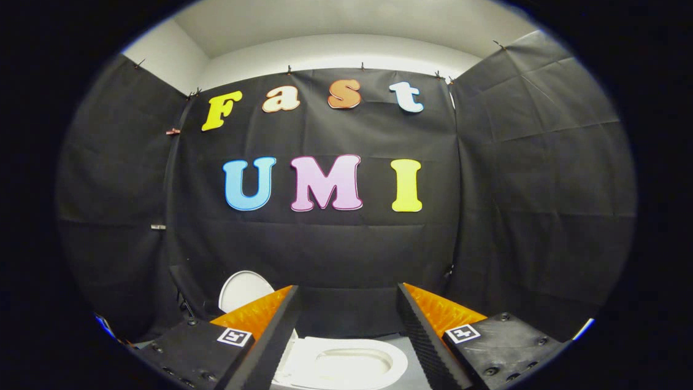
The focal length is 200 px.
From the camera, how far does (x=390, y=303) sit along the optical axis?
912 millimetres

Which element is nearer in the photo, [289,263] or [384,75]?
[289,263]

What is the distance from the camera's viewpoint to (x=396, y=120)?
3.487 ft

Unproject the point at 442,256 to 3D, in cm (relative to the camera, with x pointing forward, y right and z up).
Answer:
(96.2, 52.5, -37.8)

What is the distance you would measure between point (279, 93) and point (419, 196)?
43.80 inches

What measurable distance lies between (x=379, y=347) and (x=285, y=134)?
4.075 ft

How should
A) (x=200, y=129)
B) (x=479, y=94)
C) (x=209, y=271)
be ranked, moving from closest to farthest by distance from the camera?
(x=479, y=94) < (x=209, y=271) < (x=200, y=129)

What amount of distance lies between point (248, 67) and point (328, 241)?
1.627 meters

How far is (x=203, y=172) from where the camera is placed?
0.996 m

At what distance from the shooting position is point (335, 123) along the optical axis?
1.057m

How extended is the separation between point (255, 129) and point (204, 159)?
0.394 m

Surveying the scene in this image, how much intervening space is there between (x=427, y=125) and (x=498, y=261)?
93.4cm

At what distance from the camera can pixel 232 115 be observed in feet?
3.469

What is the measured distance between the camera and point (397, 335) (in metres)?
0.924

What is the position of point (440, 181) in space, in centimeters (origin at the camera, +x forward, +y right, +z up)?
(100.8, 50.6, 9.0)

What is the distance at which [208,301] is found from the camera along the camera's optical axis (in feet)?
2.938

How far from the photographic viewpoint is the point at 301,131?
104.5 cm

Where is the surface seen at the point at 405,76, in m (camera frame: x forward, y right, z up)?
(1.104, 0.395, 0.936)

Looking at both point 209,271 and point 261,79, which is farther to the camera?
point 261,79

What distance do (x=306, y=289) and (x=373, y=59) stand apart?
1771mm

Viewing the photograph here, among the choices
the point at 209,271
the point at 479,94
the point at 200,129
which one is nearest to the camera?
the point at 479,94

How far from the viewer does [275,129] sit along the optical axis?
104.5cm

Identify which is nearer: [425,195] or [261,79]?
[425,195]
